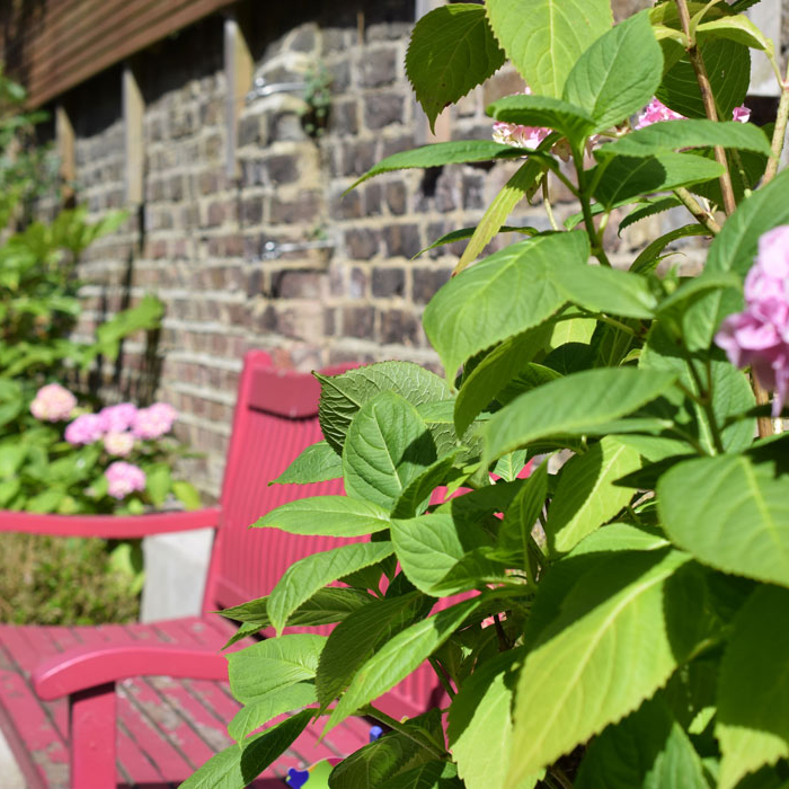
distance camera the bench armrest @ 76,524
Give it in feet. About 7.7 ft
